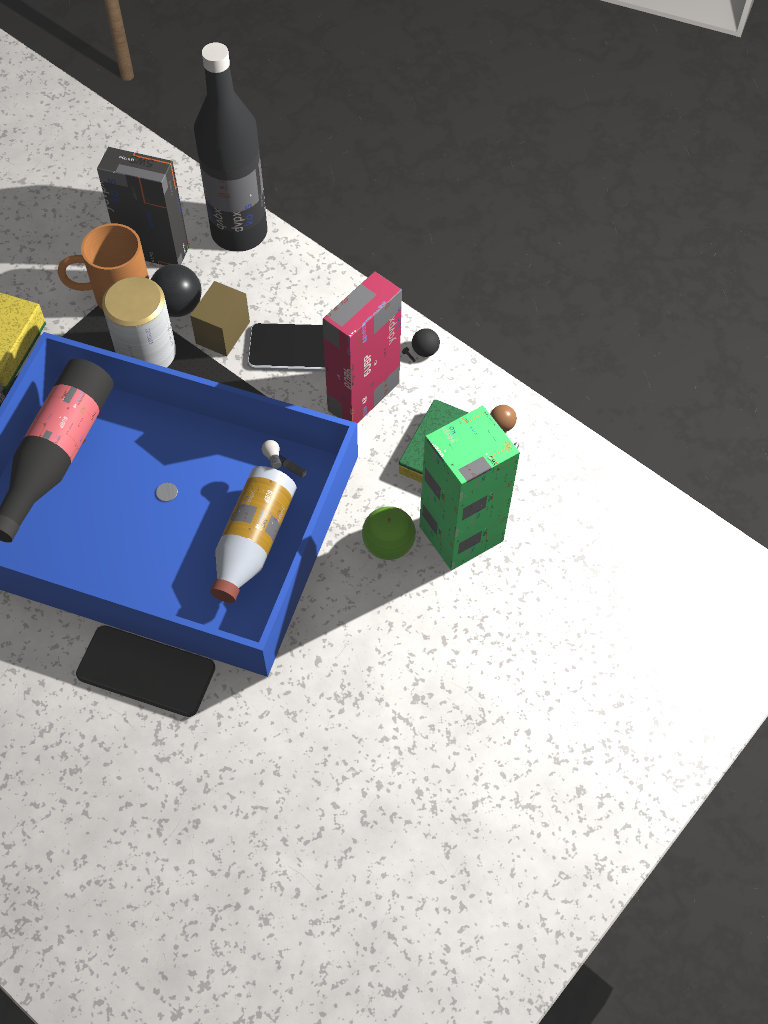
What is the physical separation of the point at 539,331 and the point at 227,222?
3.096 ft

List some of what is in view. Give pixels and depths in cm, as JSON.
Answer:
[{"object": "battery", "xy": [292, 467], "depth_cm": 155.5}, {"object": "phone", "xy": [146, 670], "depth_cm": 143.5}]

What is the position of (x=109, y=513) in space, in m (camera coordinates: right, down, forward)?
(-0.322, 0.002, 1.535)

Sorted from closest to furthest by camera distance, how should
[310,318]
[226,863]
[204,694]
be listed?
1. [226,863]
2. [204,694]
3. [310,318]

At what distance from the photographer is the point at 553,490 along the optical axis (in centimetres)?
155.8

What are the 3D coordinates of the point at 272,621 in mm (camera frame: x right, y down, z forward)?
(-119, 117, 1391)

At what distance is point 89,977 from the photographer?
1288 millimetres

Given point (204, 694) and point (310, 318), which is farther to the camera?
point (310, 318)

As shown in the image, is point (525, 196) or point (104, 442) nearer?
point (104, 442)

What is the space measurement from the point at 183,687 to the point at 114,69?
1834mm

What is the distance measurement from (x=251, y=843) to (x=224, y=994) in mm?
150

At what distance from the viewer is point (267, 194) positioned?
8.677ft

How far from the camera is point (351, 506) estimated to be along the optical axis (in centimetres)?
154.6

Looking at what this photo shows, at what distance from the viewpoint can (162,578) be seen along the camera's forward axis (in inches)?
58.83

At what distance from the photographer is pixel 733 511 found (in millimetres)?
2298

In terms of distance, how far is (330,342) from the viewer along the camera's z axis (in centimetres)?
147.6

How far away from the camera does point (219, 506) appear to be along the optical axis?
1540 millimetres

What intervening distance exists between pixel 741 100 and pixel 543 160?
465mm
